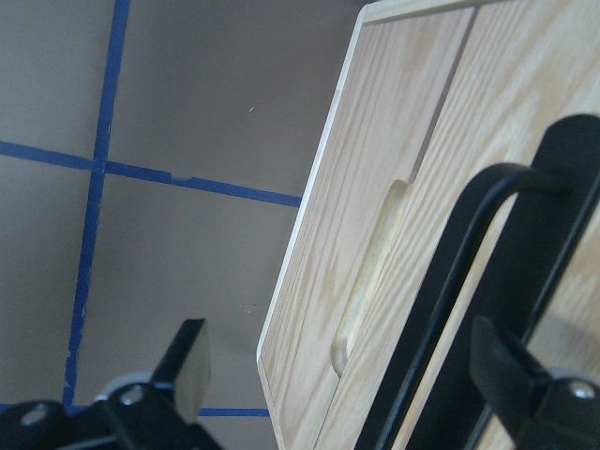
Would you say the long black metal bar handle at [424, 310] is less than 6.3cm from the gripper's fingertips? Return JSON.
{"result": true}

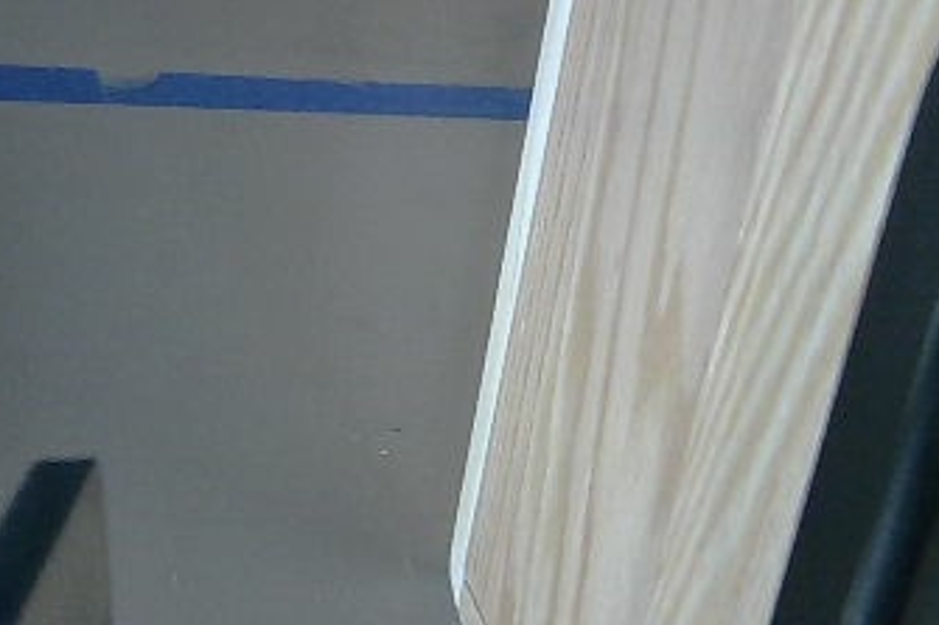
Would you say the handle at [926, 376] is less than 9.5cm from the gripper's fingertips? Return JSON.
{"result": true}

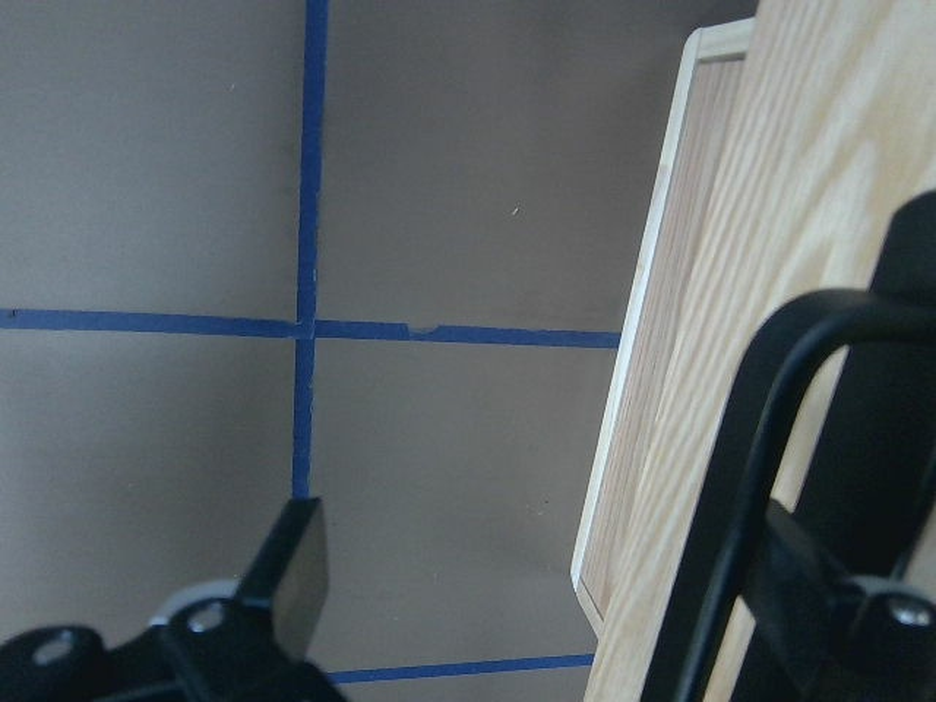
Would you say the handle at [761, 440] is less than 3cm from the gripper's fingertips? Return JSON.
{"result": false}

